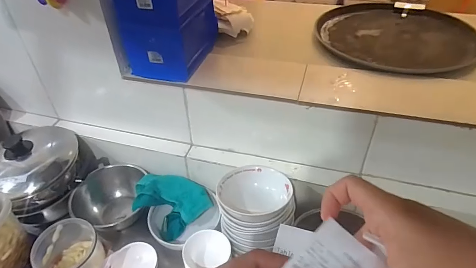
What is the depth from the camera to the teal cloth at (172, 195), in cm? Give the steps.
Edges: (144, 175), (192, 223)
True size parallel to the image plane ≈ 16.2 cm
Apparent size = sqrt((192 - 144)^2 + (223 - 175)^2) = 68 px
Focal length ≈ 320 px
Depth = focal length * true size / apparent size = 320 * 16.2 / 68 = 76.2 cm
